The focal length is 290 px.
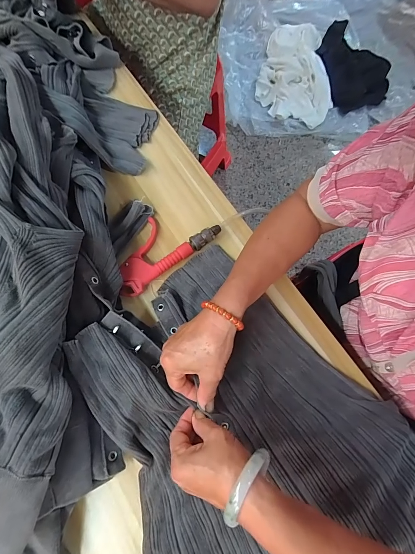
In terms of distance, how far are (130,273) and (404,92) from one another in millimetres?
1785

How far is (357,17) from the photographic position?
1.624 m

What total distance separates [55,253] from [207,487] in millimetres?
286

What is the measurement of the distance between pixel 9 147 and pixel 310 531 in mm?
499

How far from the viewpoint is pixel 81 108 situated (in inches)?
18.37

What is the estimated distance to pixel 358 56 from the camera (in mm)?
1448

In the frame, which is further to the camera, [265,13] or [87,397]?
[265,13]

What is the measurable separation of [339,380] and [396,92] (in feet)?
5.541

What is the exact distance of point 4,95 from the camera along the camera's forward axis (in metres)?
0.399

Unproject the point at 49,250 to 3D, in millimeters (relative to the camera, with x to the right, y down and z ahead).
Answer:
(-176, -30, 321)

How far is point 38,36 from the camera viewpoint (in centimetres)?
48.6

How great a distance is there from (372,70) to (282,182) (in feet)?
2.472

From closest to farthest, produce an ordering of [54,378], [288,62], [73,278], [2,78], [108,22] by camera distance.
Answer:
[54,378] → [73,278] → [2,78] → [108,22] → [288,62]

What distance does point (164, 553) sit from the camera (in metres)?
0.319

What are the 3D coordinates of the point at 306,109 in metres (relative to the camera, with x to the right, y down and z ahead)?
(0.474, -0.799, 1.384)

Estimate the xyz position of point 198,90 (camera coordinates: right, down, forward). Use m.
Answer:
(-0.024, -0.477, 0.740)

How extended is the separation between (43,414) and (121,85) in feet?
1.809

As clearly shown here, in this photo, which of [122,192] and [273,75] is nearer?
[122,192]

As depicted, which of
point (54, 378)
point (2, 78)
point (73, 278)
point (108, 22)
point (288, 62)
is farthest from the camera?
point (288, 62)

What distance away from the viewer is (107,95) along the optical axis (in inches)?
20.58

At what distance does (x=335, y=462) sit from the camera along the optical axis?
1.165 feet

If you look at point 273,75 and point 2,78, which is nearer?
point 2,78

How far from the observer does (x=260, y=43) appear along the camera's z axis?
5.053 ft
